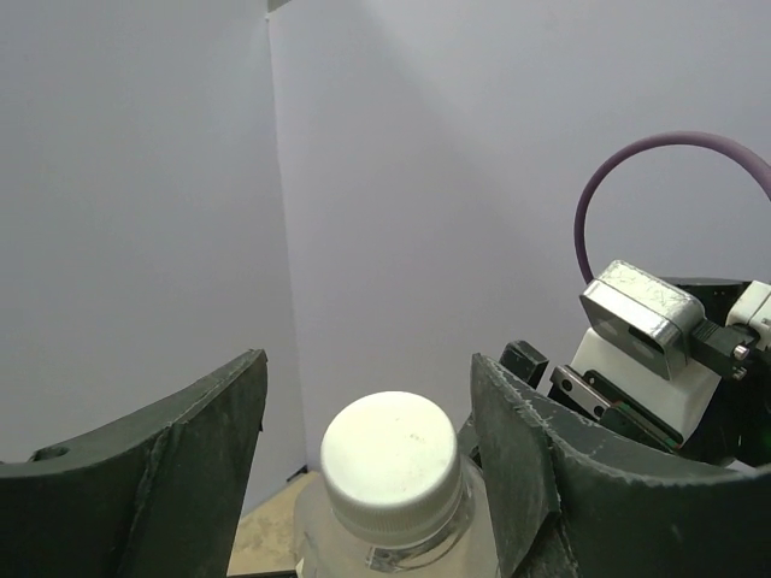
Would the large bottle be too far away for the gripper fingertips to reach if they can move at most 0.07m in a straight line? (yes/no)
no

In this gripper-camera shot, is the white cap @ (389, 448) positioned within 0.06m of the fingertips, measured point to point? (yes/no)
yes

